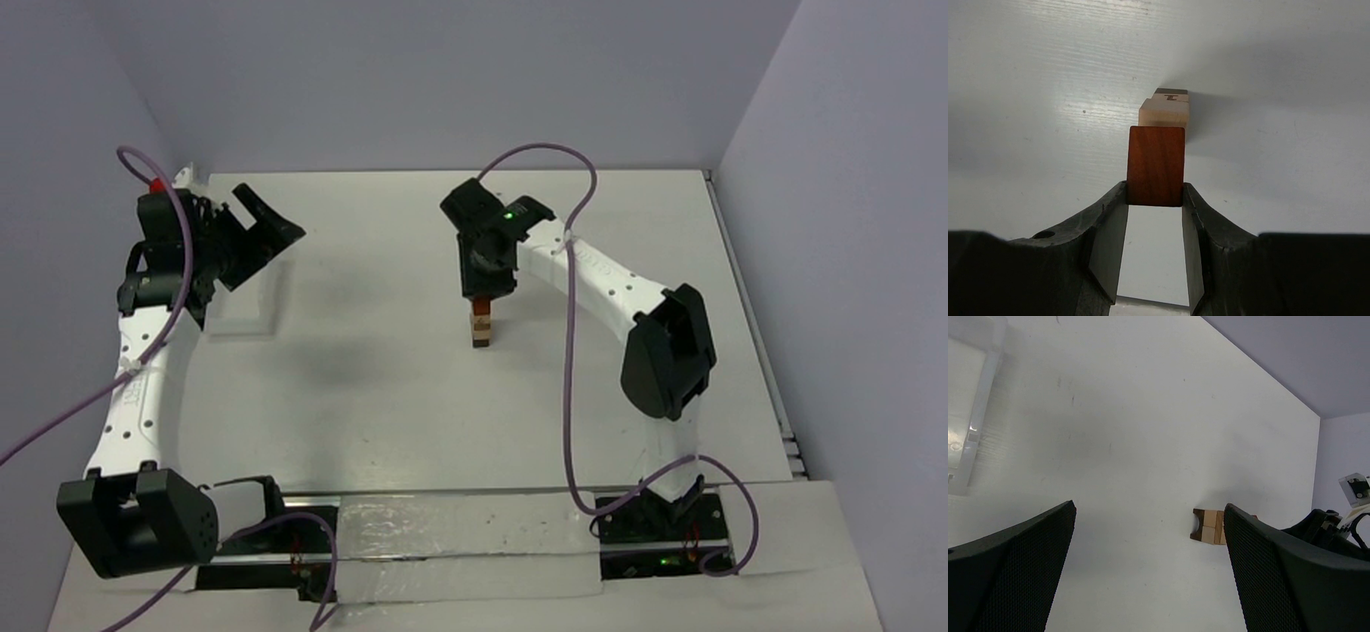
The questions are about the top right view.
- jaw tip to the red-brown block @ (1155, 164) distance: 1.8 cm.
